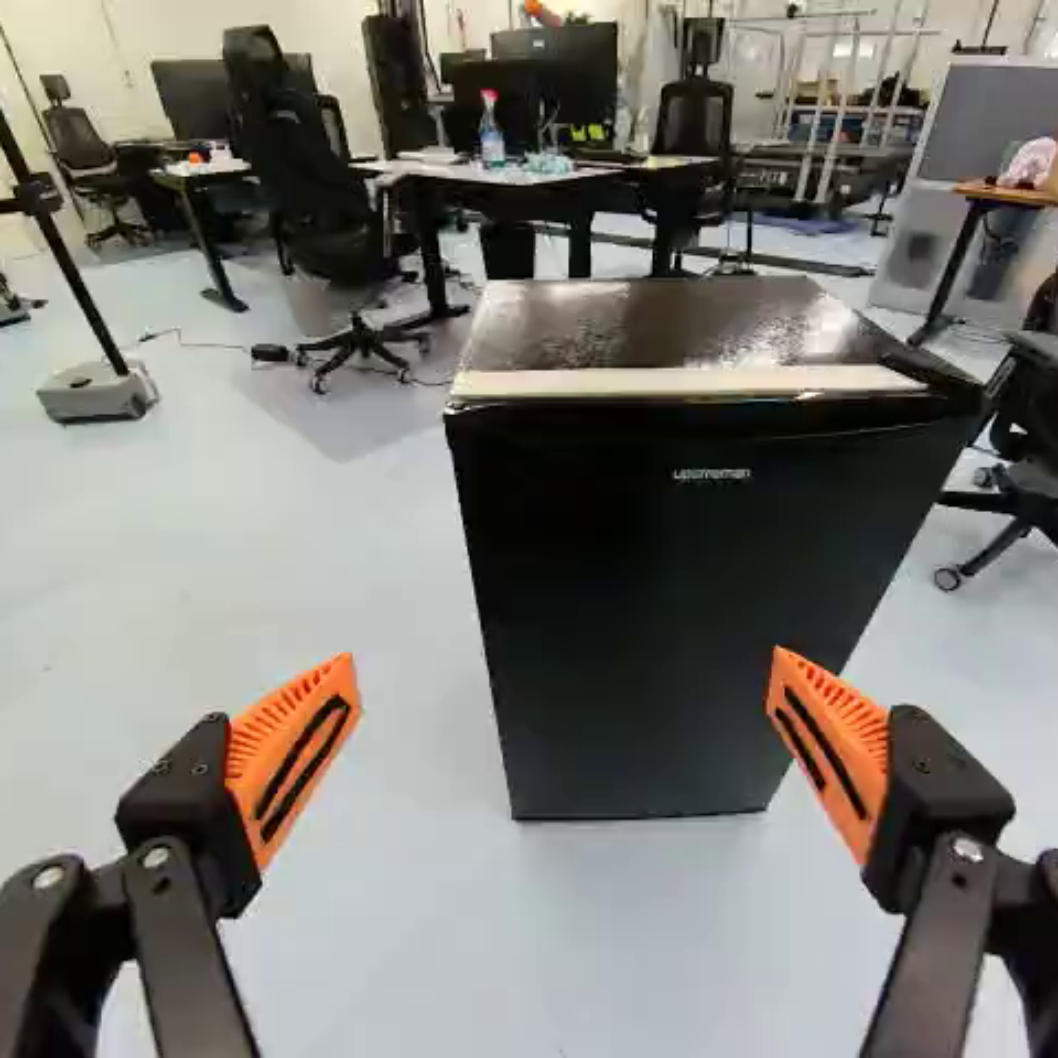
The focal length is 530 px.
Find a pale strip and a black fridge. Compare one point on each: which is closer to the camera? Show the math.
Pale strip: pixel (686, 384), depth ≈ 47.2 cm
Black fridge: pixel (686, 596), depth ≈ 58.6 cm
Depths: 47.2 < 58.6
Closer to the camera: pale strip
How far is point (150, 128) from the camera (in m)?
4.703
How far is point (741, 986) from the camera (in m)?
0.776
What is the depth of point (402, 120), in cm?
389.0
